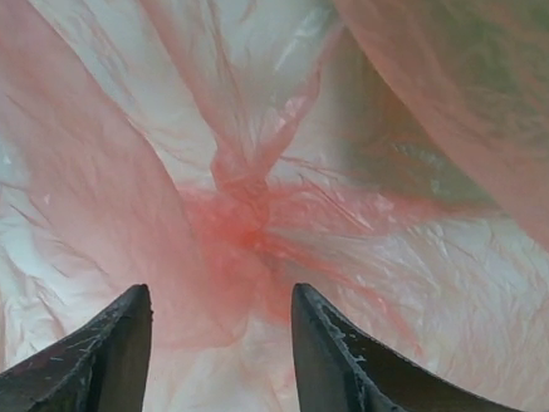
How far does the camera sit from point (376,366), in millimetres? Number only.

90

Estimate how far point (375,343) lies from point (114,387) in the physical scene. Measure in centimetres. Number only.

4.9

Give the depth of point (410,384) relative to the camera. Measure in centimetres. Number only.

8.2

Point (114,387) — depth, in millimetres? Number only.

99

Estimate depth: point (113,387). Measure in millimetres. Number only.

97

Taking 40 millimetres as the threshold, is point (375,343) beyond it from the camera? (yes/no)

yes

